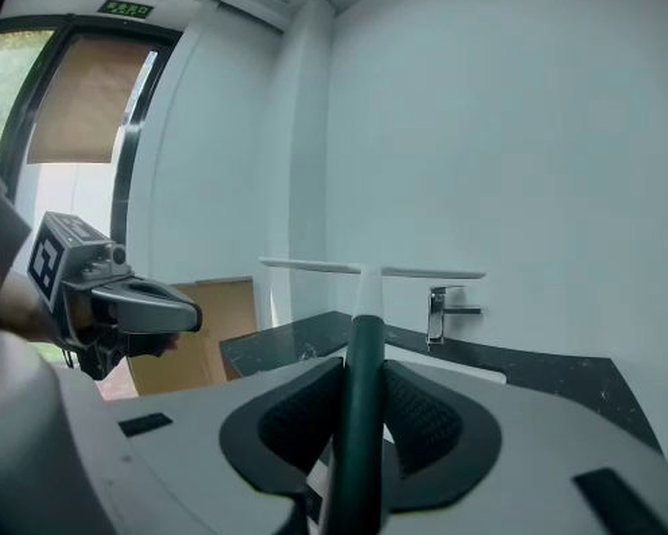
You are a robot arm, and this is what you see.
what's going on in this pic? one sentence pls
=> A gripper holds a T-shaped tool with a dark green handle and a white head near a dark countertop with a chrome faucet, while another handheld device with a black and white tag is visible on the left.
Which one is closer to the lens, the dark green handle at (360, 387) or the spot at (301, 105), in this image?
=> dark green handle at (360, 387)
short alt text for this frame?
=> Gripper holding green-handled T-shaped tool near faucet
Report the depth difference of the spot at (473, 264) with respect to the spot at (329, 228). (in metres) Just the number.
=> -0.424
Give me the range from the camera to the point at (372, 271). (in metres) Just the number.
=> 0.161
